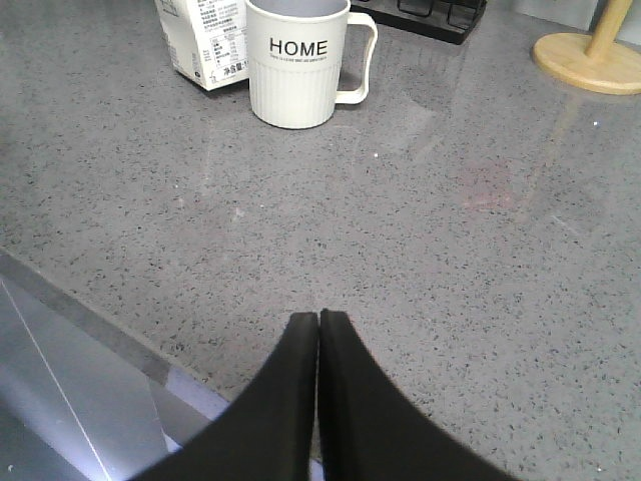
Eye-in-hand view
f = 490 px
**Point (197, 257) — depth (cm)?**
31.2 centimetres

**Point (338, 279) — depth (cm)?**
30.8 centimetres

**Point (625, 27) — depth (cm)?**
64.2 centimetres

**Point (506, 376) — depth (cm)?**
26.8 centimetres

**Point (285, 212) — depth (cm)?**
34.9 centimetres

